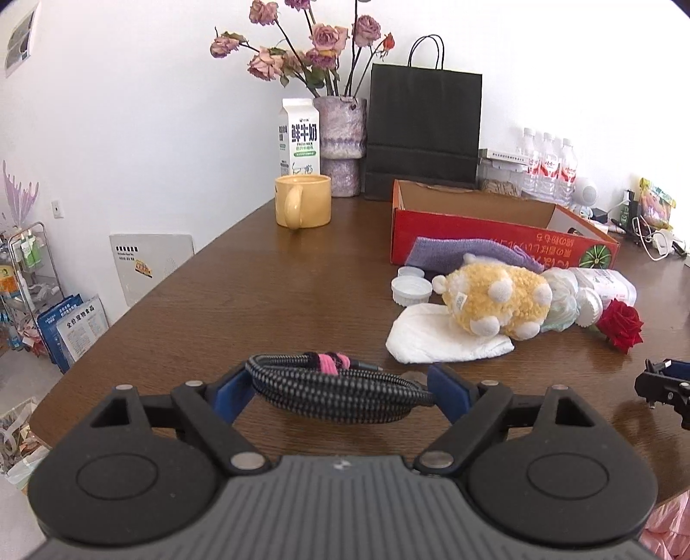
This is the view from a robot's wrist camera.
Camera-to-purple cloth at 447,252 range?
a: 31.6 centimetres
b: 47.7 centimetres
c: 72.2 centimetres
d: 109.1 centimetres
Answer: a
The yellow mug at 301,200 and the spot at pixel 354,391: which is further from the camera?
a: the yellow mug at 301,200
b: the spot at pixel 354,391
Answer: a
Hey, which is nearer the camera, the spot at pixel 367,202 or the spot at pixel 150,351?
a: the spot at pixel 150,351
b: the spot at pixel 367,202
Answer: a
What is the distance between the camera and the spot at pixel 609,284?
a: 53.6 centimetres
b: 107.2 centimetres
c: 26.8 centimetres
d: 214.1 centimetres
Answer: c
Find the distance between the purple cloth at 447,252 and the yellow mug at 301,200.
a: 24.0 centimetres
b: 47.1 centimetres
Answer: a
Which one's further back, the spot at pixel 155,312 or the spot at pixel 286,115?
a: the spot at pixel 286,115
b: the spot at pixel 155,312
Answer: a
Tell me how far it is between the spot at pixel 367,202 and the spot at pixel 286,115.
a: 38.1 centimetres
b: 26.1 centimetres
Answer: b
